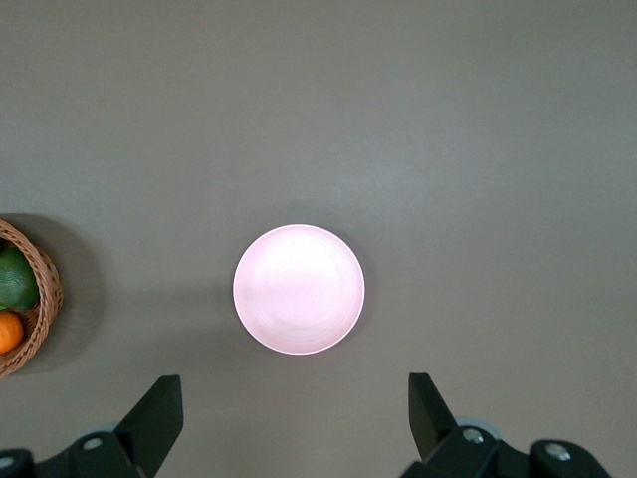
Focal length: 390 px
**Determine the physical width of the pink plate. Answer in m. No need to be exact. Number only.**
0.20

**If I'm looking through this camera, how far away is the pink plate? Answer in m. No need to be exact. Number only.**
0.59

